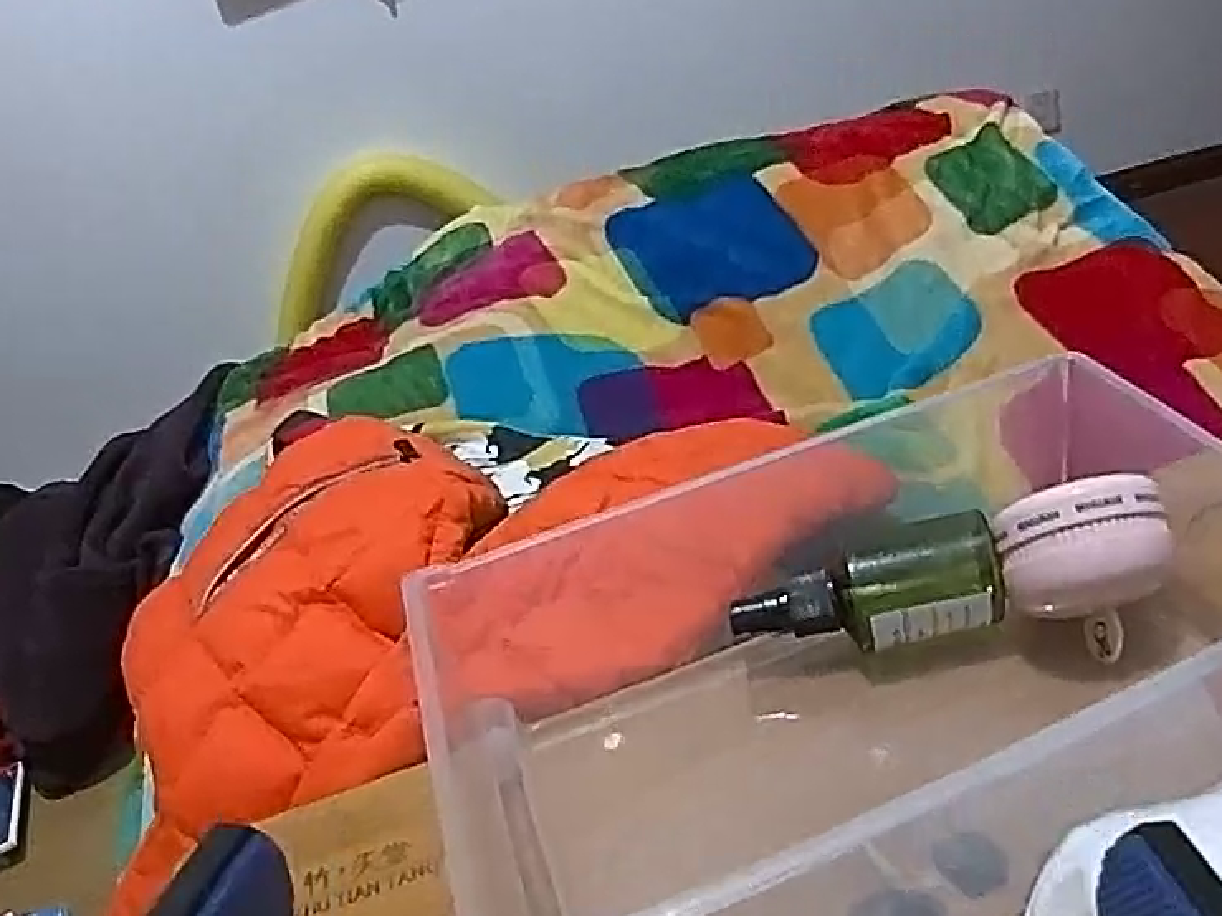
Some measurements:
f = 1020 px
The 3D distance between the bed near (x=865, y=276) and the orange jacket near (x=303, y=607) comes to 55.5 cm.
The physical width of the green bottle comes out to 3.4 cm.
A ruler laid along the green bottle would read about 9.5 cm.
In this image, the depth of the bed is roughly 81.9 cm.
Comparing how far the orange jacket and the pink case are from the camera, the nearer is the pink case.
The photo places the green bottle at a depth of 33.4 cm.
